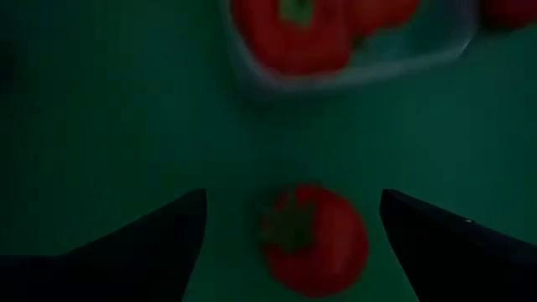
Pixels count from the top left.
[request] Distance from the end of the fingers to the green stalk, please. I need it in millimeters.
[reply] Roughly 53mm.
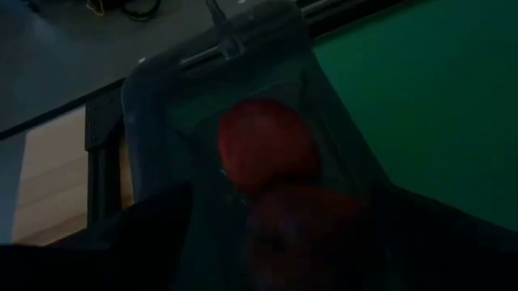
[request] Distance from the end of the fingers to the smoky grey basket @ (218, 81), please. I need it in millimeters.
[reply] Roughly 163mm.
